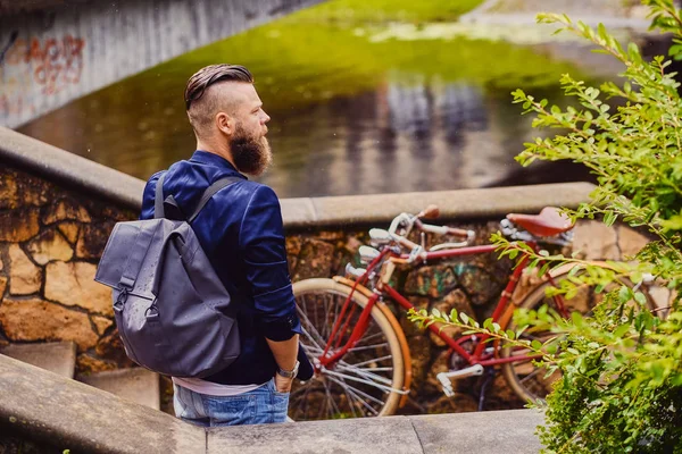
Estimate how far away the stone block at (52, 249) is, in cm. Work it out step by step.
Edge pixels: (34, 261), (65, 239)
Actual size ≈ 21.9 cm
Apparent size = √((65 - 34)² + (261 - 239)²) = 38 px
Focal length ≈ 870 px
Distance from the camera = focal length · actual size / apparent size = 870 · 21.9 / 38 = 501.4 cm
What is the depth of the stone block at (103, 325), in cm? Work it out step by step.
Edge pixels: (91, 321), (113, 321)
Actual size ≈ 12.6 cm
Apparent size = 113 - 91 = 22 px
Distance from the camera = focal length · actual size / apparent size = 870 · 12.6 / 22 = 498.3 cm
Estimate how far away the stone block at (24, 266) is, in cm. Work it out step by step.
Edge pixels: (17, 244), (18, 294)
Actual size ≈ 29.1 cm
Apparent size = √((18 - 17)² + (294 - 244)²) = 50 px
Distance from the camera = focal length · actual size / apparent size = 870 · 29.1 / 50 = 506.3 cm
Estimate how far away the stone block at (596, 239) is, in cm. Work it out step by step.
Edge pixels: (571, 250), (620, 250)
Actual size ≈ 29.2 cm
Apparent size = 620 - 571 = 49 px
Distance from the camera = focal length · actual size / apparent size = 870 · 29.2 / 49 = 518.4 cm
